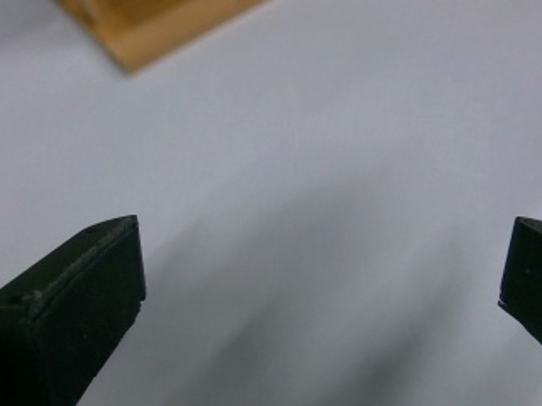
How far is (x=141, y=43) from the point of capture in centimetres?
20.1

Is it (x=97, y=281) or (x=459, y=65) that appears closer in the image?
(x=97, y=281)

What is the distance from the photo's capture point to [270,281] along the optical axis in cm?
14.2

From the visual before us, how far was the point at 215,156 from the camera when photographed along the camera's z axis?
0.172 m

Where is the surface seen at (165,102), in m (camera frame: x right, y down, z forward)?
(-0.053, -0.051, 0.189)

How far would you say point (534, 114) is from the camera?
169 mm

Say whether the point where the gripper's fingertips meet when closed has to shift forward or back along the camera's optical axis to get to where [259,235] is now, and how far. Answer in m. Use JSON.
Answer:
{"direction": "forward", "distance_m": 0.039}

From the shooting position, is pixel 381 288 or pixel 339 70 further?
pixel 339 70

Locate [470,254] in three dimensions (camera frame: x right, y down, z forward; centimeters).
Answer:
(7.8, 2.0, 14.0)

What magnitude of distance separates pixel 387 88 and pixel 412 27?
0.172ft

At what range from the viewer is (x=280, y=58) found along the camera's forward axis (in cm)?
19.9

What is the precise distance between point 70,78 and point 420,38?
7.63 inches

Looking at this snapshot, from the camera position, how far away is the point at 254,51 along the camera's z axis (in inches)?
8.01

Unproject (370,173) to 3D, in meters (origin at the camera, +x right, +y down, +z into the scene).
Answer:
(0.044, -0.013, 0.161)

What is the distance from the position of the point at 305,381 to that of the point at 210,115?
126mm

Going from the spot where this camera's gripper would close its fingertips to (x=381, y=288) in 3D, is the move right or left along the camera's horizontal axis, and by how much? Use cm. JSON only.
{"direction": "right", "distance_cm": 2.7}

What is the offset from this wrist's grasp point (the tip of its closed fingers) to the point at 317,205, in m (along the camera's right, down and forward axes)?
(0.004, -0.006, 0.043)

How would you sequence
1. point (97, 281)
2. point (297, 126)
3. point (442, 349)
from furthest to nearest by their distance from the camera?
point (297, 126) → point (442, 349) → point (97, 281)

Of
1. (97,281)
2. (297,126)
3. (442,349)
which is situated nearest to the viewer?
(97,281)

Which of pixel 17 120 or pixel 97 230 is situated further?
pixel 17 120

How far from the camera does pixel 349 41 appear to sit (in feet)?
0.668

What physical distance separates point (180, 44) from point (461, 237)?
0.175 m

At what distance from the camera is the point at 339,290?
13.8 centimetres

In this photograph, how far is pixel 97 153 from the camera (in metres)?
0.177

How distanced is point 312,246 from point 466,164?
0.260 feet

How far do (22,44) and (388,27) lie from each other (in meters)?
0.211

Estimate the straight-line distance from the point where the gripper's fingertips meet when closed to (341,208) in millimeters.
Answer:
44
